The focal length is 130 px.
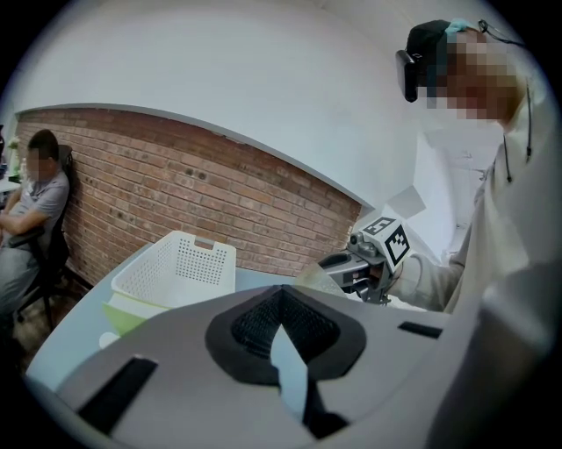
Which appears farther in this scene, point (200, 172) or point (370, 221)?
point (370, 221)

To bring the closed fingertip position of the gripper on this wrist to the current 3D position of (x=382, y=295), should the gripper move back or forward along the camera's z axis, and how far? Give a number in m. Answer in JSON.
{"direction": "forward", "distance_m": 0.095}

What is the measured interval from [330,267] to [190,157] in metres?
0.758

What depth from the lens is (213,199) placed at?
25.28 inches

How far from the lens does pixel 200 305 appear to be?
61 mm

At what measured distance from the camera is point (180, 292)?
41.1 cm

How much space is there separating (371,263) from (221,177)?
0.698 meters

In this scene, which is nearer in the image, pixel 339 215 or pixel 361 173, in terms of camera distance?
pixel 361 173

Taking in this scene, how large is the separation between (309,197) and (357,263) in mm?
648

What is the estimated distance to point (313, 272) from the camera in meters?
0.208

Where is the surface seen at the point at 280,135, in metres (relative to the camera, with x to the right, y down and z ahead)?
(-0.002, -0.392, 0.536)

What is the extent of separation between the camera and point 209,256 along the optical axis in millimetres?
489

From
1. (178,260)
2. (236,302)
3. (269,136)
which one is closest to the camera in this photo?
(236,302)

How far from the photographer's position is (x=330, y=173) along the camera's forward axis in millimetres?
651

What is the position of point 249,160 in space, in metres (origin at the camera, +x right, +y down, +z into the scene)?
(-0.164, -0.323, 0.650)

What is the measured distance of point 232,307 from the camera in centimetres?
6.4

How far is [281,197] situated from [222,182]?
1.079 ft

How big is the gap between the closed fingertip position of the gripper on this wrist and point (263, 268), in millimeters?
760

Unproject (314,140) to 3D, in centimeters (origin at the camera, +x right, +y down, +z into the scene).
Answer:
(16.7, -40.4, 58.4)

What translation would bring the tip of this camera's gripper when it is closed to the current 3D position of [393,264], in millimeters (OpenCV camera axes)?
(173, 15, 60)

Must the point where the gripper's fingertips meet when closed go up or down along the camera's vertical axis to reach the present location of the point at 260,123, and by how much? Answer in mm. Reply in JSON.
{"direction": "up", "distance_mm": 488}

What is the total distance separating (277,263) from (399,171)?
1034mm

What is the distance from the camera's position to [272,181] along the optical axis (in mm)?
711

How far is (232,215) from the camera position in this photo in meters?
0.689

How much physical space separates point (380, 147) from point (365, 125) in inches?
7.52

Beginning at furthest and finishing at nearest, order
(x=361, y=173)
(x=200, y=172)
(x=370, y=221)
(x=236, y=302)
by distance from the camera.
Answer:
(x=370, y=221) → (x=361, y=173) → (x=200, y=172) → (x=236, y=302)

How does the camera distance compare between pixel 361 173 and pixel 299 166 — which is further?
pixel 361 173
